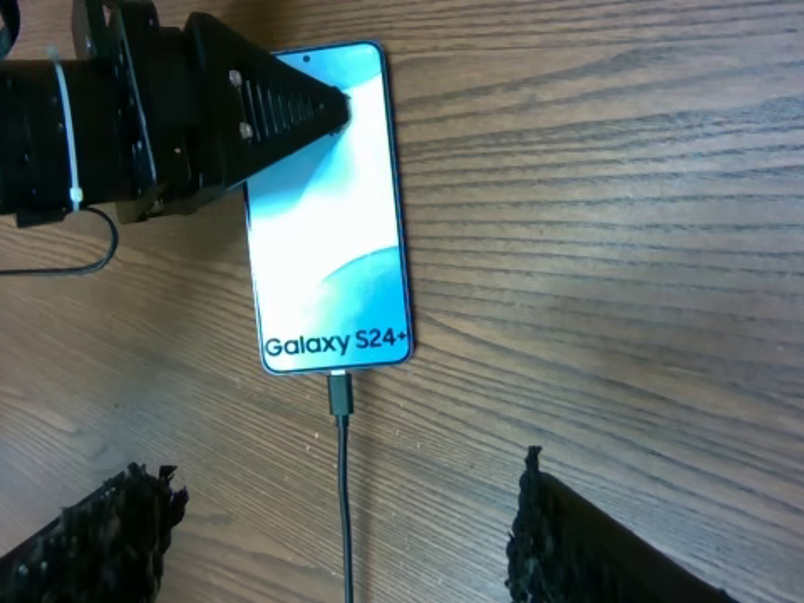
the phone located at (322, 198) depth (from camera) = 0.271 metres
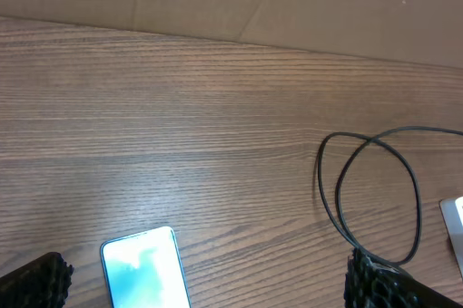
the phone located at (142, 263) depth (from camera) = 0.300 metres
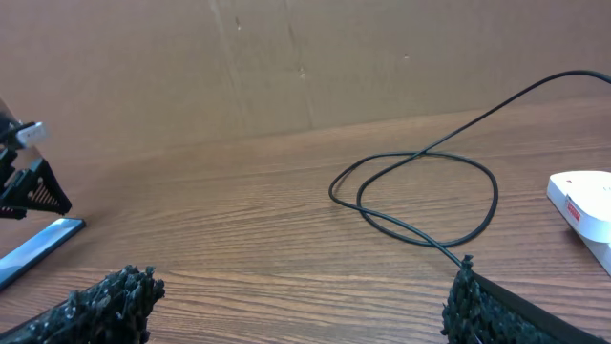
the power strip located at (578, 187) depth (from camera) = 0.308 metres
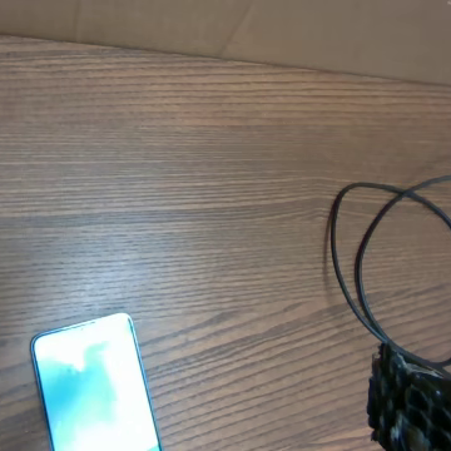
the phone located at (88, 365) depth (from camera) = 0.300 metres
